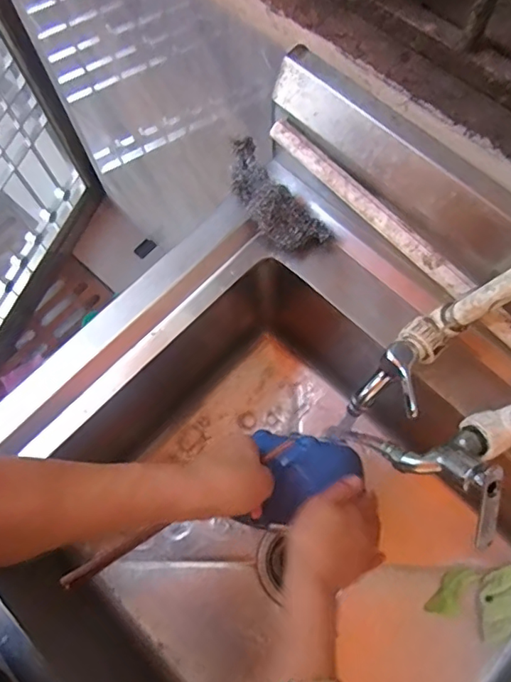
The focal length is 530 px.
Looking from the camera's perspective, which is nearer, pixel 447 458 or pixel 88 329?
pixel 447 458

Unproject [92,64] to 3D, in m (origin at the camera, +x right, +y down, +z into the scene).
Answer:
(-0.355, -0.601, 1.133)

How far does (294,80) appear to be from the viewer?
476 millimetres

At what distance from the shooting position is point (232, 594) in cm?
66.1

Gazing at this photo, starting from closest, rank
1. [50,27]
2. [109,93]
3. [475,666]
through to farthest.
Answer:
[475,666], [50,27], [109,93]

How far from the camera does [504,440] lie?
45.8cm

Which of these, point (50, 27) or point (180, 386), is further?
point (50, 27)

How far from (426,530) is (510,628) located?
0.140 meters

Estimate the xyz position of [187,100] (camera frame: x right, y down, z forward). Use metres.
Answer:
(-0.175, -0.623, 1.355)

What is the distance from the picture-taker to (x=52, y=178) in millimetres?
1258

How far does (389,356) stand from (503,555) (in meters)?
0.395

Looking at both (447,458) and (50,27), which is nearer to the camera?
(447,458)

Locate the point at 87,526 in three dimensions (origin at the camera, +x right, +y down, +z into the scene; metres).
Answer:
(-0.117, 0.129, 0.366)

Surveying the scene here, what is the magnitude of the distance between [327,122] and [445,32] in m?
0.131

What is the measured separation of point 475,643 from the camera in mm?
631

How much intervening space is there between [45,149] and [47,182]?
0.082 metres

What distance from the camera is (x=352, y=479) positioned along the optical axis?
1.707 ft

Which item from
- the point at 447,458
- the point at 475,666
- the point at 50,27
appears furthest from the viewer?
the point at 50,27

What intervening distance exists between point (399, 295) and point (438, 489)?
294 millimetres

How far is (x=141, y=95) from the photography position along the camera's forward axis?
1.275m

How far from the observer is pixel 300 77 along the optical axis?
1.547 ft

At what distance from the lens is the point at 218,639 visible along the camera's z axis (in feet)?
2.112

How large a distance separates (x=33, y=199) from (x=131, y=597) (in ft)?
3.122
